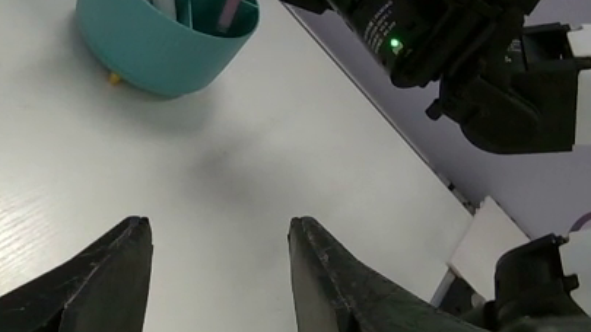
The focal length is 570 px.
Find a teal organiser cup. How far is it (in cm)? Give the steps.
Location: (167, 57)
Endpoints: (77, 9), (248, 36)
Span in pixels = sqrt((248 - 77)**2 + (36 - 9)**2) = 173 px
True span ~ 15.0 cm
Distance = focal length * true span / span in pixels = 570 * 15.0 / 173 = 49.4 cm
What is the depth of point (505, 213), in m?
0.763
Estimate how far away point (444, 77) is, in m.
0.351
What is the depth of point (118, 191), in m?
0.435
